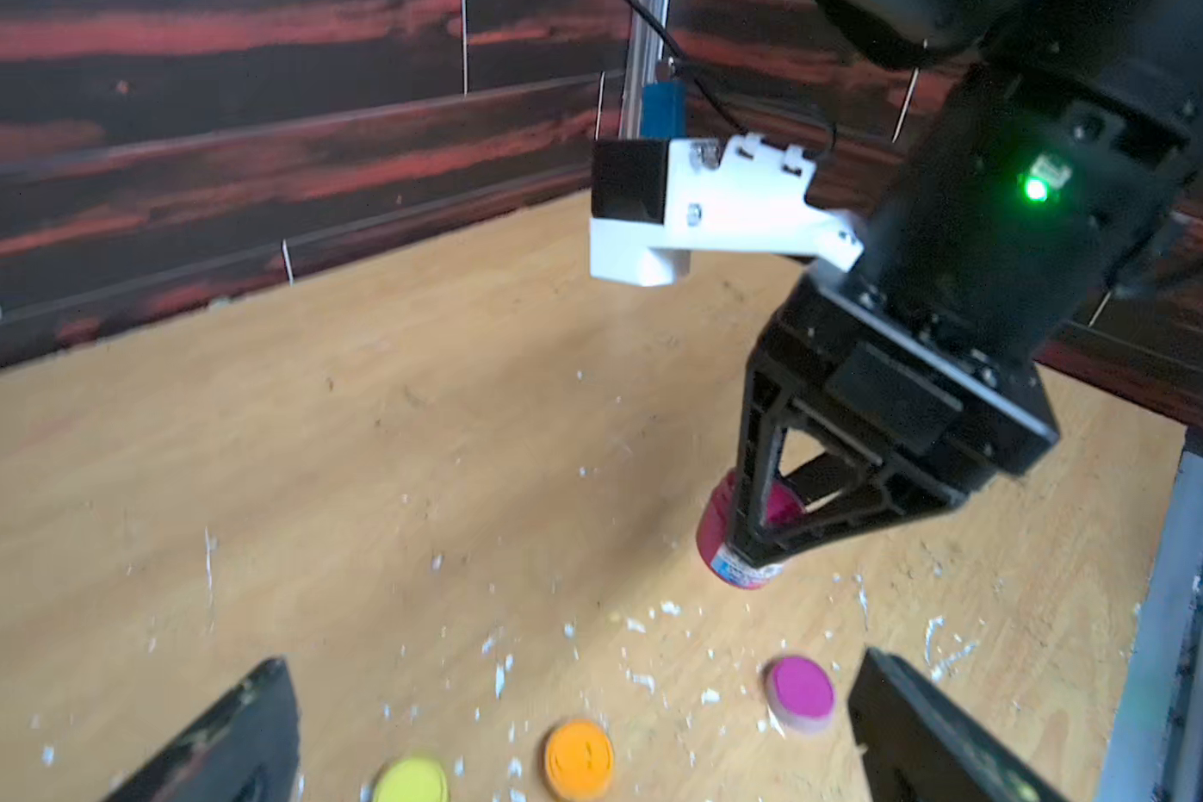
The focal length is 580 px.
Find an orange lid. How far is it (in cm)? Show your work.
Position in the image: (578, 761)
Endpoints: (542, 762), (614, 762)
Span in pixels = 614 - 542 = 72 px
True span: about 3.3 cm
Depth = focal length * true span / span in pixels = 580 * 3.3 / 72 = 26.6 cm
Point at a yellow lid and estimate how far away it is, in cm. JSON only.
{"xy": [409, 800], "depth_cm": 25.1}
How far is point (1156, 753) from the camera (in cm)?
29.5
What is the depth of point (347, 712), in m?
0.285
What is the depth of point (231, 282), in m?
0.574
